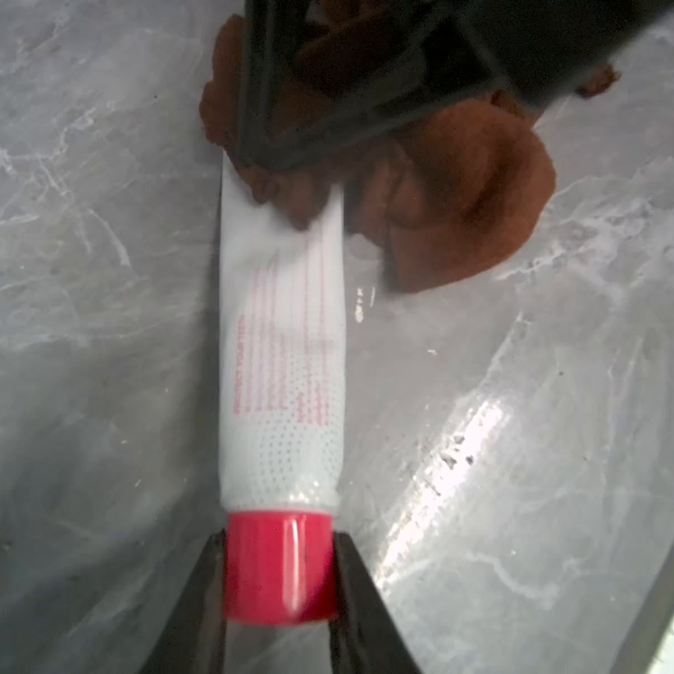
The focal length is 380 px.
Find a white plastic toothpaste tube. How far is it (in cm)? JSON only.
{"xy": [283, 274], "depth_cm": 12.1}
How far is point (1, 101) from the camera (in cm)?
15.6
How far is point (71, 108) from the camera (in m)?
0.157
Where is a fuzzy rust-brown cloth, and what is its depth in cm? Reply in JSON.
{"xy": [455, 178], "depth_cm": 12.2}
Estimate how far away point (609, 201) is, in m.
0.158
